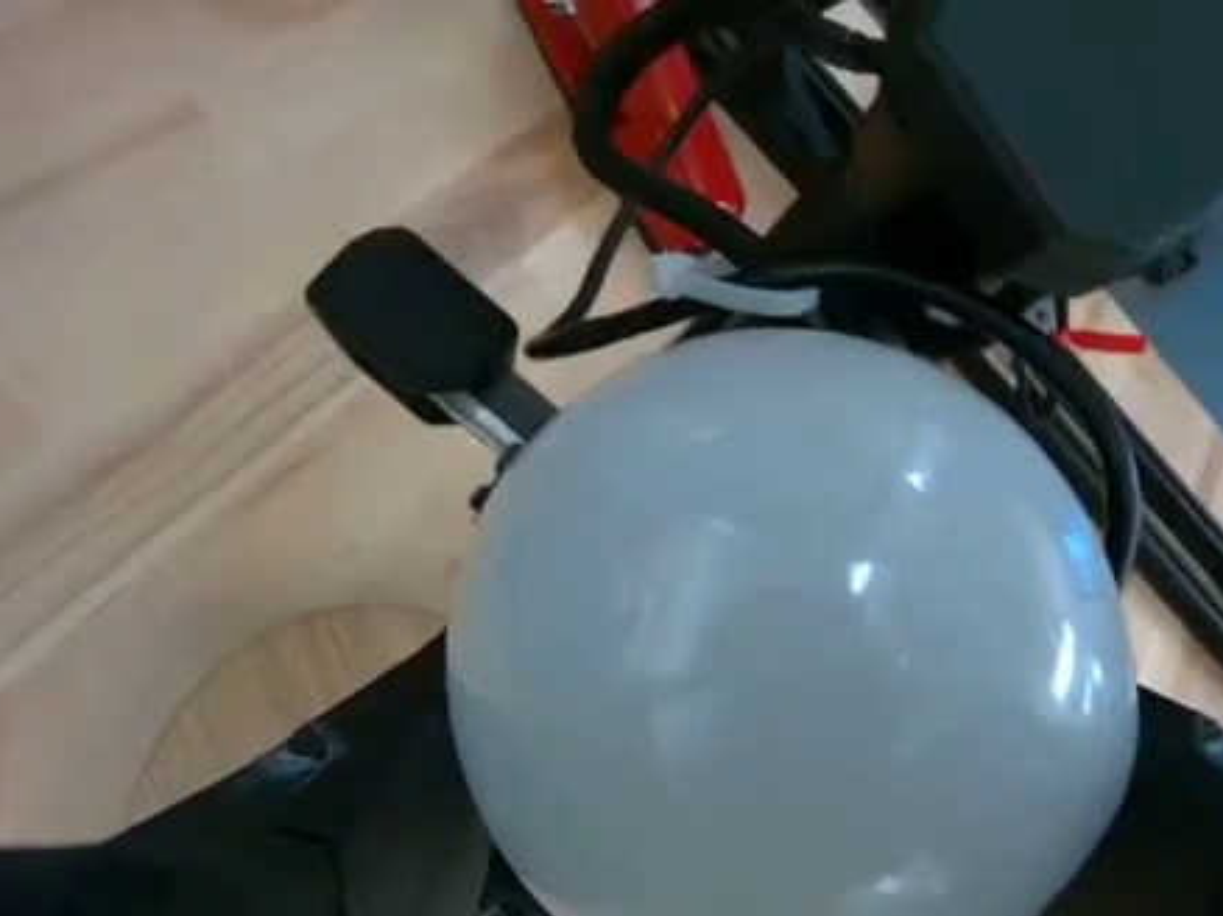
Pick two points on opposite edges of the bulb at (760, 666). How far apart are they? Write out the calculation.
Actual size ≈ 5.7 cm
Opposite edges: (450, 666), (1132, 666)
Apparent size = 1132 − 450 = 682 px
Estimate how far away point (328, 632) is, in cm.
32.4
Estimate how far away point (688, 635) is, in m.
0.069
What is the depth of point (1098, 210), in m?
0.136
